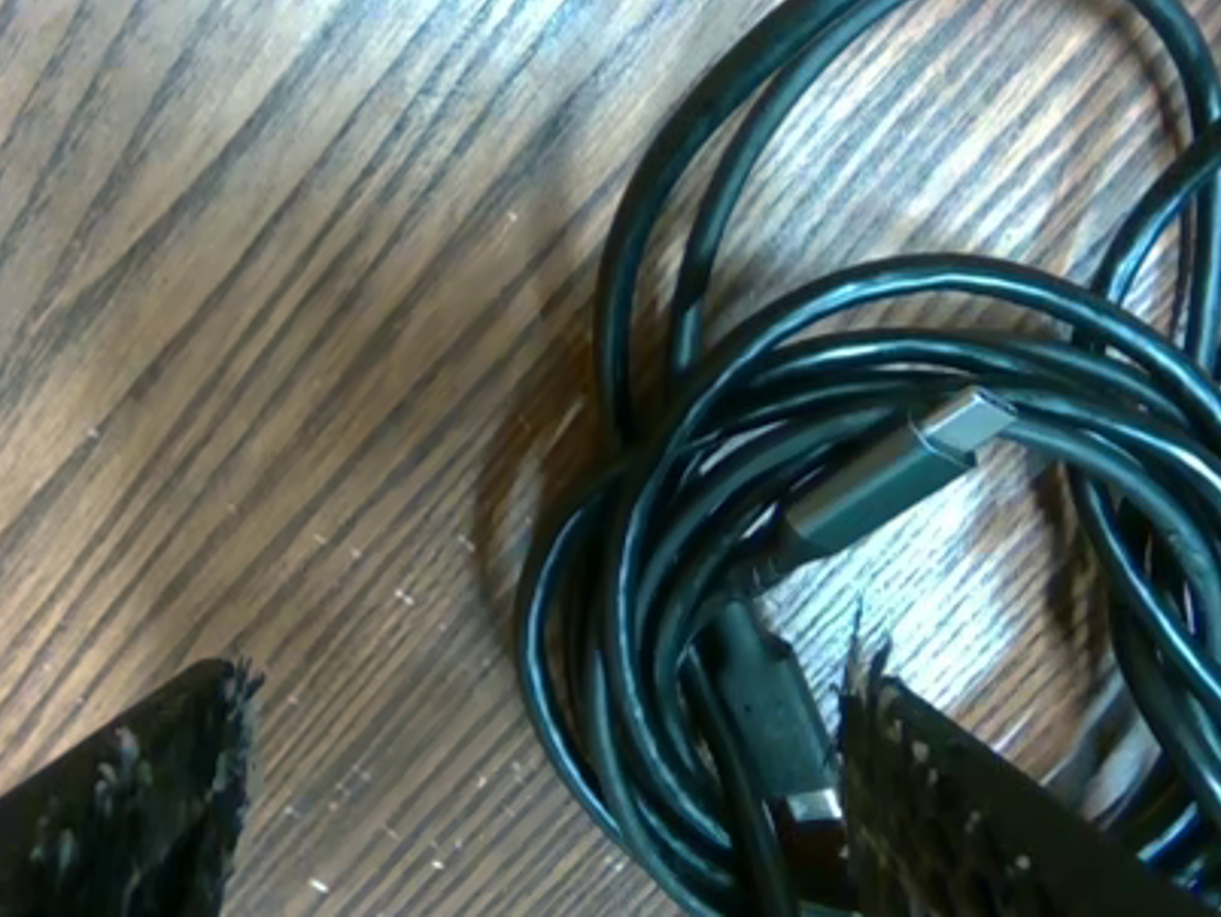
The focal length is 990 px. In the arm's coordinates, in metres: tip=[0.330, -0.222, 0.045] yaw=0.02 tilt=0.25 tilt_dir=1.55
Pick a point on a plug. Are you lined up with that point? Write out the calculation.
Plug: pixel (891, 469)
Going straight down, the gripper lands at: (550, 549)
Gap right in the picture ≈ 0.039 m
Gap up in the picture ≈ 0.018 m
Picture right, in the arm's axes = (cos(yaw), sin(yaw)) = (cos(0.02), sin(0.02)) = (1.000, 0.020)
Picture up, in the arm's axes = (-sin(yaw), cos(yaw)) = (-0.020, 1.000)
Move = gap right × picture right + gap up × picture up = 0.039 × (1.000, 0.020) + 0.018 × (-0.020, 1.000) = (0.039, 0.019) m
New position = tip + move = (0.330, -0.222) + (0.039, 0.019) = (0.369, -0.203) m
Length of the move = √(0.039² + 0.019²) = 0.043 m
Lined up (within 0.02 m)? 0.043 ≥ 0.02, so no
